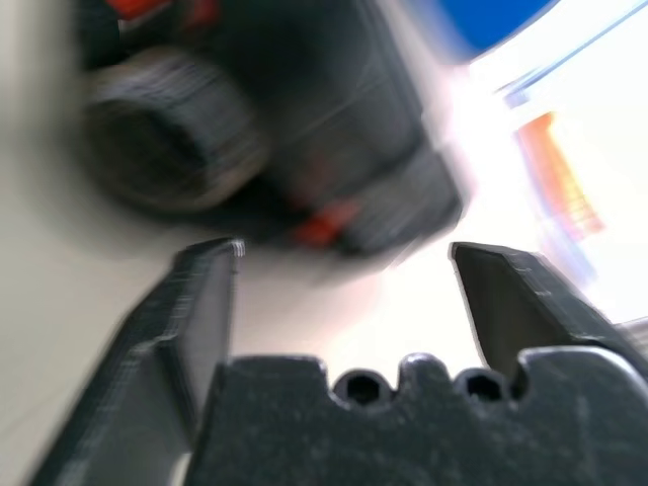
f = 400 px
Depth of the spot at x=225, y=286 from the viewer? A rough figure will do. 87 mm
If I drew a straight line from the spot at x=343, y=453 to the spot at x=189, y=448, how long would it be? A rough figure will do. 40 mm
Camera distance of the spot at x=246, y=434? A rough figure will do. 47 mm
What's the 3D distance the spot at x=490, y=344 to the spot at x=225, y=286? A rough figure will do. 59 mm
